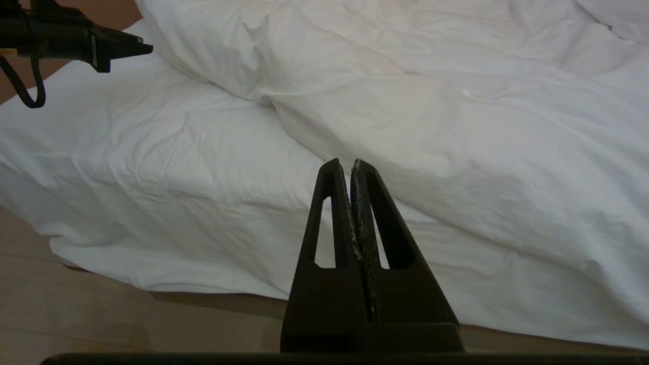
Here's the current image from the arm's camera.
[INFO] the spot at pixel (519, 186) depth value: 40.0 cm.
[INFO] sensor-to-spot at pixel (568, 52) distance: 67.5 cm.
[INFO] true distance the spot at pixel (568, 52) to the spot at pixel (583, 178): 43.0 cm.
[INFO] the spot at pixel (544, 158) depth (from camera): 40.2 cm.
[INFO] depth at the spot at pixel (273, 60): 50.8 cm.
[INFO] nearest to cam (the spot at pixel (229, 183)|the spot at pixel (477, 180)): The spot at pixel (477, 180).
[INFO] 3D distance between the spot at pixel (477, 180) and the spot at pixel (229, 183): 34.3 cm.
